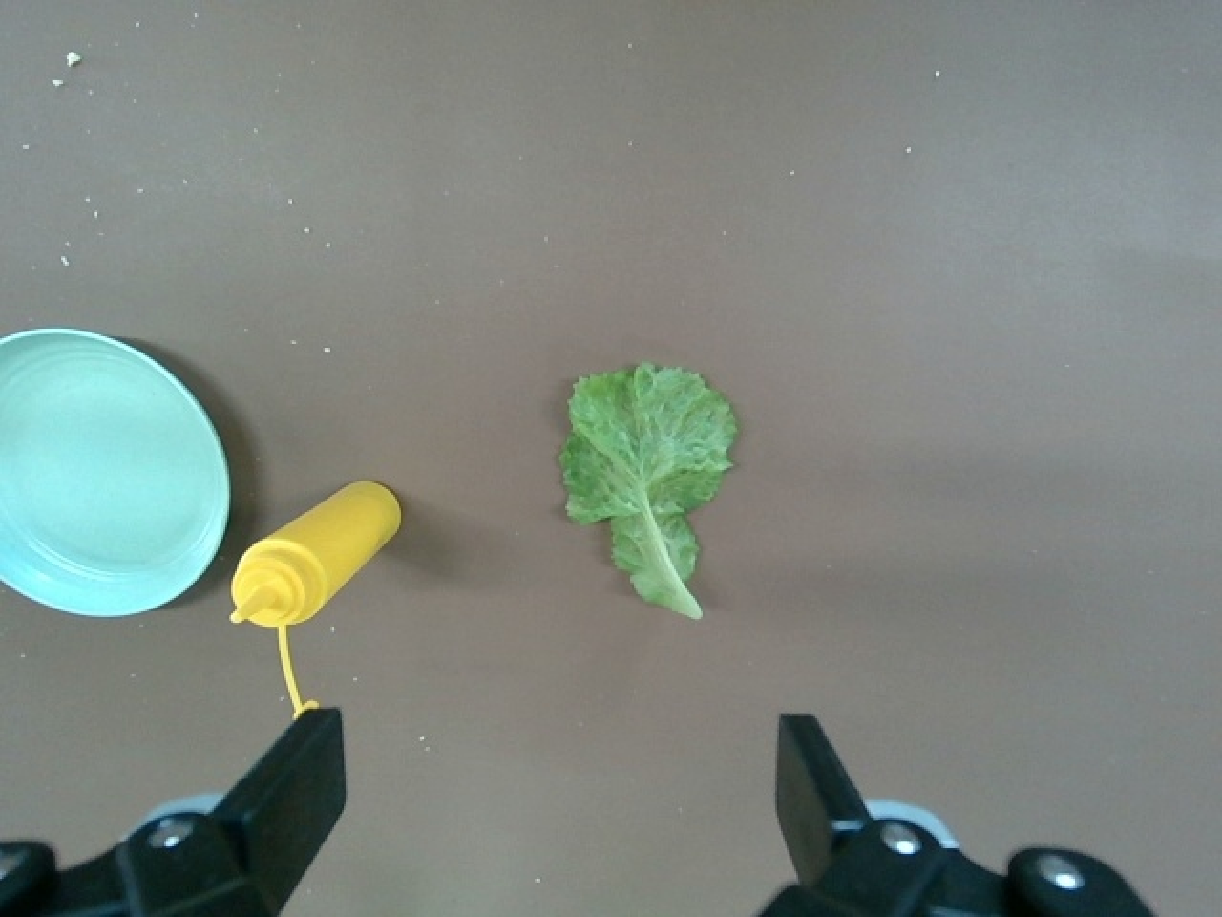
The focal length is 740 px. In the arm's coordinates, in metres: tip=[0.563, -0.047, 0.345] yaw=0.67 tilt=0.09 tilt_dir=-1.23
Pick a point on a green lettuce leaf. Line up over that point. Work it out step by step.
Green lettuce leaf: pixel (642, 457)
Going straight down, the gripper lands at: (607, 455)
Gap right in the image: about 0.023 m
Gap up in the image: about -0.002 m
Image right, in the arm's axes = (cos(yaw), sin(yaw)) = (cos(0.67), sin(0.67)) = (0.784, 0.621)
Image up, in the arm's axes = (-sin(yaw), cos(yaw)) = (-0.621, 0.784)
Move = gap right * image right + gap up * image up = 0.023 * (0.784, 0.621) + (-0.002) * (-0.621, 0.784) = (0.019, 0.013) m
New position = tip + move = (0.563, -0.047) + (0.019, 0.013) = (0.582, -0.034) m
Length of the move = sqrt(0.019^2 + 0.013^2) = 0.023 m
Lined up already (within 0.02 m)? 0.023 >= 0.02, so no
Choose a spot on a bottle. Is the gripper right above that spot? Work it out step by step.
Bottle: pixel (291, 572)
Going straight down, the gripper lands at: (607, 455)
Gap right in the image: about -0.155 m
Gap up in the image: about -0.035 m
Image right, in the arm's axes = (cos(yaw), sin(yaw)) = (cos(0.67), sin(0.67)) = (0.784, 0.621)
Image up, in the arm's axes = (-sin(yaw), cos(yaw)) = (-0.621, 0.784)
Move = gap right * image right + gap up * image up = -0.155 * (0.784, 0.621) + (-0.035) * (-0.621, 0.784) = (-0.100, -0.124) m
New position = tip + move = (0.563, -0.047) + (-0.100, -0.124) = (0.463, -0.171) m
Length of the move = sqrt((-0.100)^2 + (-0.124)^2) = 0.159 m
Lined up (within 0.02 m)? 0.159 >= 0.02, so no
